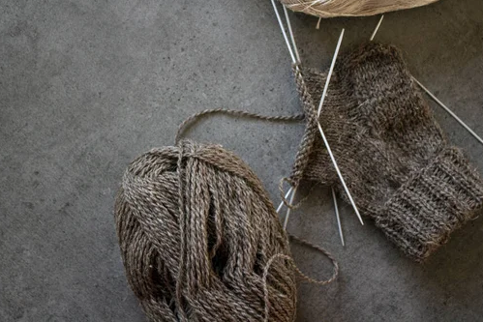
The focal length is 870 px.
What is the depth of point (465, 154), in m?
0.705
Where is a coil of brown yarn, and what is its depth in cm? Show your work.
Location: (202, 239)
Edge pixels: (136, 160), (272, 320)
Apparent size = √((272 − 136)² + (320 − 160)²) = 210 px
Real size ≈ 15.4 cm
Distance from the camera = focal length × real size ÷ apparent size = 870 × 15.4 ÷ 210 = 63.8 cm
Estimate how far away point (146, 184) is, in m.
0.640
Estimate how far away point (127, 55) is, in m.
0.708
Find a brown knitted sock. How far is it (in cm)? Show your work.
Location: (387, 150)
Edge pixels: (312, 71), (449, 233)
Apparent size = √((449 − 312)² + (233 − 71)²) = 212 px
Real size ≈ 17.1 cm
Distance from the camera = focal length × real size ÷ apparent size = 870 × 17.1 ÷ 212 = 70.2 cm
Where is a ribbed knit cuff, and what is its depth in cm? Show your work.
Location: (433, 204)
Edge pixels: (393, 242), (471, 167)
Apparent size = √((471 − 393)² + (242 − 167)²) = 108 px
Real size ≈ 8.5 cm
Distance from the camera = focal length × real size ÷ apparent size = 870 × 8.5 ÷ 108 = 68.5 cm
